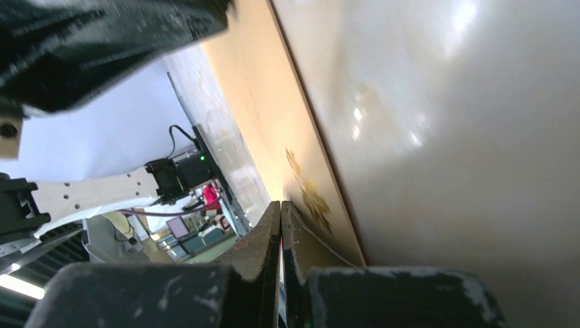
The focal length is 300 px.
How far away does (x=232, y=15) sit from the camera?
0.103 metres

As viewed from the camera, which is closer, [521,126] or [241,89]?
[521,126]

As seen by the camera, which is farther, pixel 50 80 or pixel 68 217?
pixel 68 217

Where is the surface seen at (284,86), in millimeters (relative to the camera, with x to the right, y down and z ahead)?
(-2, -24, 89)

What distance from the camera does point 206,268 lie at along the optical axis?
0.110 feet

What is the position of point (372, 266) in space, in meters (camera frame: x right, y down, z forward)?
(0.025, 0.031, 0.091)

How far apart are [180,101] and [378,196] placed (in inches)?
33.06

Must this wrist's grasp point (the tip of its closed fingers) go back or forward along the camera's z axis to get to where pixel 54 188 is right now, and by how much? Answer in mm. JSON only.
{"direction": "forward", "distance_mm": 258}

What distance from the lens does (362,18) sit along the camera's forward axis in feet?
0.155

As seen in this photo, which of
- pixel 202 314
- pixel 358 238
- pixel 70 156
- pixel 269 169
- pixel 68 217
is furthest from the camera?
pixel 70 156

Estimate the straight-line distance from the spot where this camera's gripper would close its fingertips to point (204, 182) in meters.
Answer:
0.503

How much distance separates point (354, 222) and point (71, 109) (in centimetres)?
11.4

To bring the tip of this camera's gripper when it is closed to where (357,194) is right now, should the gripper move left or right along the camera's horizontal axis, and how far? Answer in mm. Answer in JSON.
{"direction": "right", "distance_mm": 22}

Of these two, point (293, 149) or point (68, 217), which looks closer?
point (293, 149)

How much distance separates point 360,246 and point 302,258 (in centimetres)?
2.4

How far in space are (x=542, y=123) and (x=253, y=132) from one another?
0.135 metres

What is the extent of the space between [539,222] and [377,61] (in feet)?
0.105

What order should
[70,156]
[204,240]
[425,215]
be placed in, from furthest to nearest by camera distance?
[204,240]
[70,156]
[425,215]

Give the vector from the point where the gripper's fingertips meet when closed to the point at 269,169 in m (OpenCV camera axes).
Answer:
(-0.007, -0.019, 0.011)

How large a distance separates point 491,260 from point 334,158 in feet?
0.144

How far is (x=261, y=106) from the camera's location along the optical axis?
0.121 m

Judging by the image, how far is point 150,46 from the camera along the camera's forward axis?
0.329 feet

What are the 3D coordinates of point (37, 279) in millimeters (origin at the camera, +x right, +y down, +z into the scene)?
(-2221, 1002, 2573)

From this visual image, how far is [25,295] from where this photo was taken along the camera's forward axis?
2488mm

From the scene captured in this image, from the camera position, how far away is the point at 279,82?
92 mm

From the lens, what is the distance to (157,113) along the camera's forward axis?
84.0 cm

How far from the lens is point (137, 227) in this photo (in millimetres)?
1010
